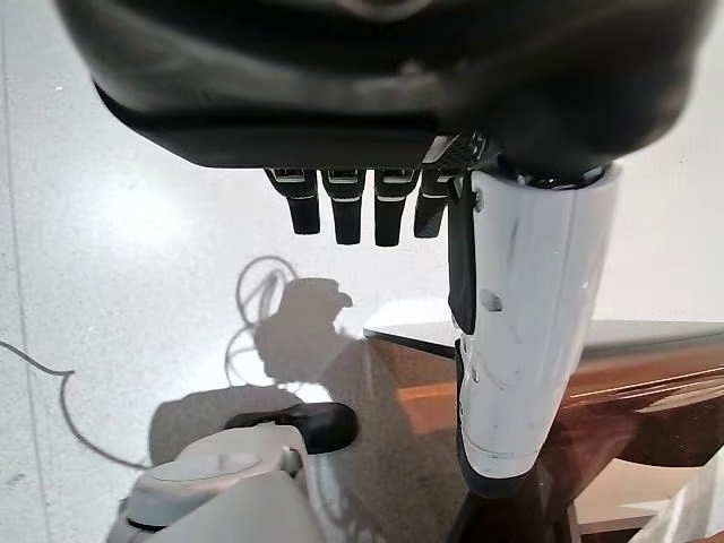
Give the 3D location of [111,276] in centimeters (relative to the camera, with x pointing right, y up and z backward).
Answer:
(-36.0, -1.5, -50.4)

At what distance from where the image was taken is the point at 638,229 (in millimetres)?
727

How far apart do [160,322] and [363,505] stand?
1.246ft

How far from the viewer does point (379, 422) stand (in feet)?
1.777

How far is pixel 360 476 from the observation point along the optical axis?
1.703ft

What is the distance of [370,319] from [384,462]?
0.206 metres

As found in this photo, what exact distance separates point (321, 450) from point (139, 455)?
23.0 centimetres

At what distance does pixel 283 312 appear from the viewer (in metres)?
0.548

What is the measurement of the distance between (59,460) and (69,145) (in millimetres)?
427

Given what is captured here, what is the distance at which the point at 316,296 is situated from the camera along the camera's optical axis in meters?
0.565

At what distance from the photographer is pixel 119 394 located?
18.67 inches

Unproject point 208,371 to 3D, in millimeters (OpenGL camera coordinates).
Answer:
(-225, -146, -505)

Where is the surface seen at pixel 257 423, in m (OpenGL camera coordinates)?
(-0.155, -0.213, -0.494)

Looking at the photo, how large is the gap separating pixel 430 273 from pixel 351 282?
0.451 ft

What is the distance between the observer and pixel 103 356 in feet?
1.573

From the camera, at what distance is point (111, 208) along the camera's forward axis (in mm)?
525

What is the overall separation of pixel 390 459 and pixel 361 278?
271 mm

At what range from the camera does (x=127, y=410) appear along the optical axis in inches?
18.59
